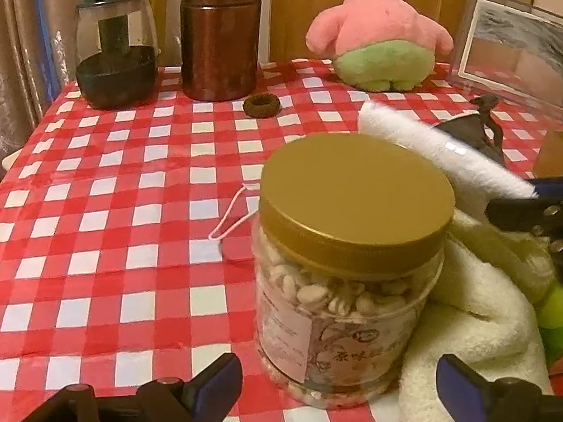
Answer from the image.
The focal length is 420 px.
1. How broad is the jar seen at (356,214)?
Around 86 millimeters, I'd say.
